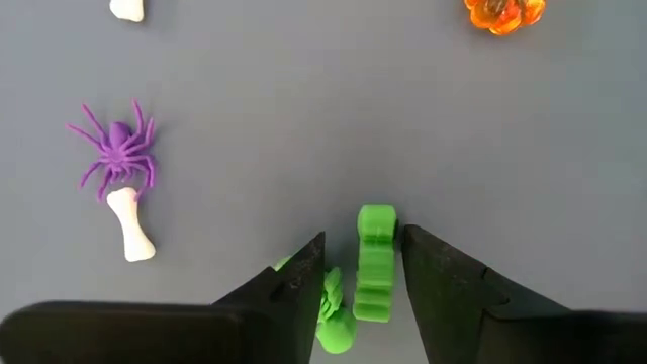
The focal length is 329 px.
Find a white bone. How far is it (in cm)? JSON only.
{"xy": [130, 225], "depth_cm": 10.9}
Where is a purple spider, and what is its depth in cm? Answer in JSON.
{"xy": [116, 152], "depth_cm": 10.7}
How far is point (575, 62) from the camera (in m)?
0.102
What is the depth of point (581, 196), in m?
0.106
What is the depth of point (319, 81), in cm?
10.6
